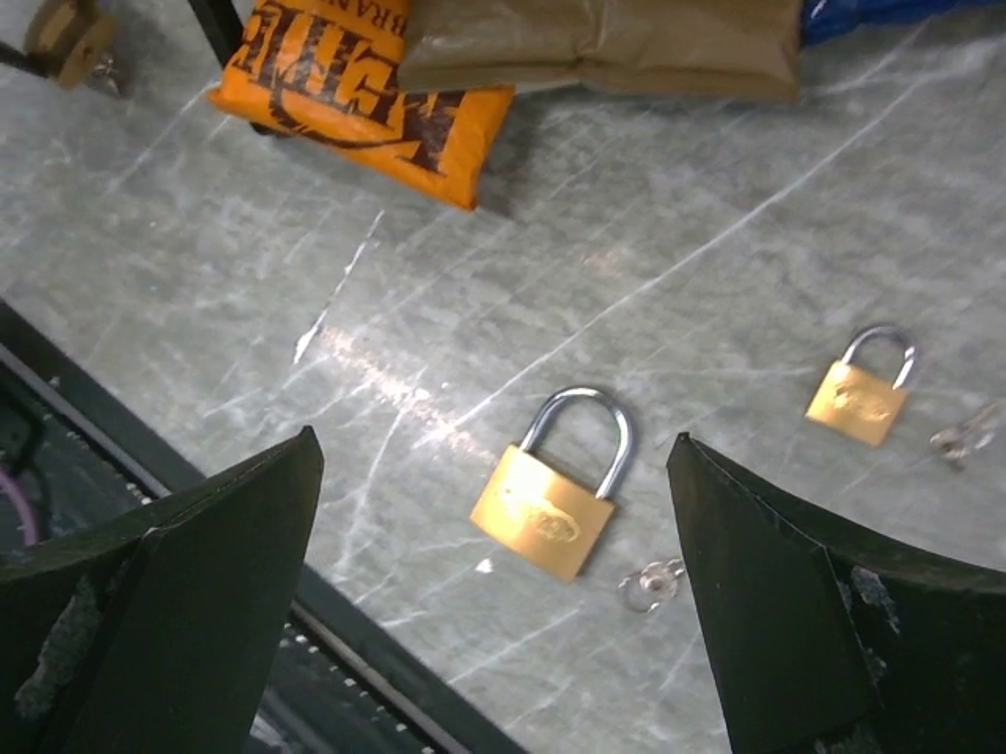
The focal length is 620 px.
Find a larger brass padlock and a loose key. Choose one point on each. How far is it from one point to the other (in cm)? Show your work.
Larger brass padlock: at (550, 503), depth ≈ 33.1 cm
Loose key: at (651, 583), depth ≈ 33.2 cm
Offset in the image plane ≈ 6.9 cm
Depth offset = 33.2 − 33.1 = 0.1 cm
Straight-line distance = √(offset in the image plane² + depth offset²) = √(6.9² + 0.1²) = 6.9 cm
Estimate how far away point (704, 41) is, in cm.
27.8
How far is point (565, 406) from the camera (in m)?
0.347
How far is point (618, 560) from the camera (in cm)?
33.8
